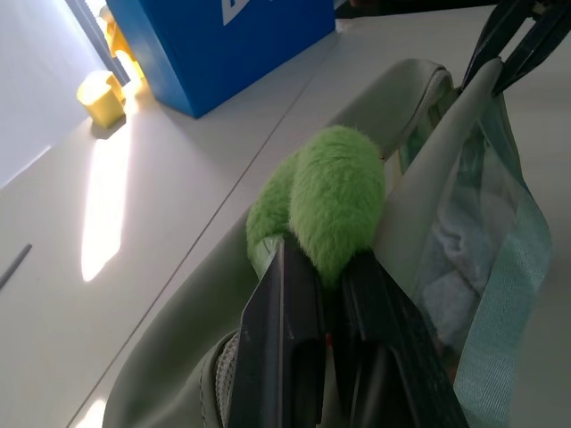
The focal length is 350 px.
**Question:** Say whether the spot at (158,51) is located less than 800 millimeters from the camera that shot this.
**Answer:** yes

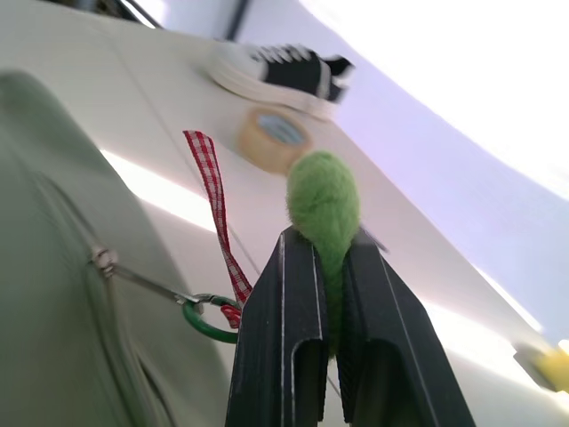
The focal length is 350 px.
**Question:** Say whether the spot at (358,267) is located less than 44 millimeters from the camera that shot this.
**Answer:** no

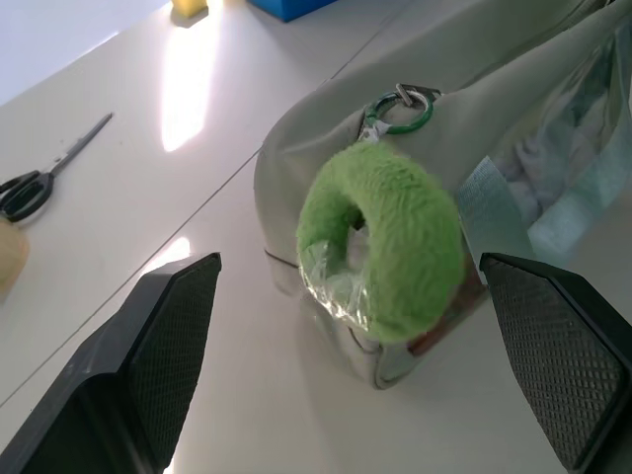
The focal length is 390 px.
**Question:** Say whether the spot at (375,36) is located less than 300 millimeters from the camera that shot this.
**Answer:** no

